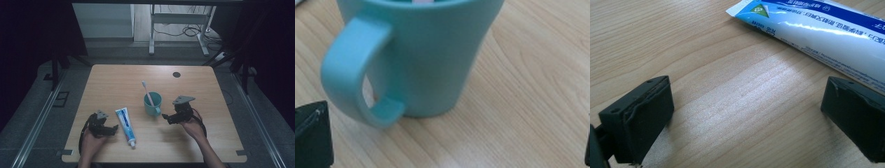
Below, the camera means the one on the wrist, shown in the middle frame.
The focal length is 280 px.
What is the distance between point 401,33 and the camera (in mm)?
113

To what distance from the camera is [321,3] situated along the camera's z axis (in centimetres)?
24.9

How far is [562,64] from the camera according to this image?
0.22m

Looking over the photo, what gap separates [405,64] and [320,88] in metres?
0.10

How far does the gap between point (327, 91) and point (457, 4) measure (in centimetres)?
5.9

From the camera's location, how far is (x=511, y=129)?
0.19 meters

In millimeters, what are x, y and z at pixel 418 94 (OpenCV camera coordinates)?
(-13, 6, 160)

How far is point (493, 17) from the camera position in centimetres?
12.9

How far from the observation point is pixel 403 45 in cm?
12.1

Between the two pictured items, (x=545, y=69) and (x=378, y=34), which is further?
(x=545, y=69)

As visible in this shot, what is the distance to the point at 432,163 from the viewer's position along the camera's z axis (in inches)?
6.77

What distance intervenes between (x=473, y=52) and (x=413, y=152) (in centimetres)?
7.5

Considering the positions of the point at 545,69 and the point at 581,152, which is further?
the point at 545,69

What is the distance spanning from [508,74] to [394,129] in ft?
0.31

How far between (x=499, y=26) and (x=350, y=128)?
0.15 metres

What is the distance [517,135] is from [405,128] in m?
0.07

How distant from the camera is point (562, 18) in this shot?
25.5 centimetres

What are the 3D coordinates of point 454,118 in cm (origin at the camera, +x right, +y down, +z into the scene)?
(0.8, 2.4, 19.1)

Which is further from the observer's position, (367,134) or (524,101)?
(524,101)

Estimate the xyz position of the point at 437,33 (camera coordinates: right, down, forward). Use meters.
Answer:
(-0.002, -0.020, 0.114)

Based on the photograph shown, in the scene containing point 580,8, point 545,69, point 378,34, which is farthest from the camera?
point 580,8

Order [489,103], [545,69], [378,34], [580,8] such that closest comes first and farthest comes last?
[378,34], [489,103], [545,69], [580,8]

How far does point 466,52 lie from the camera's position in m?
0.14
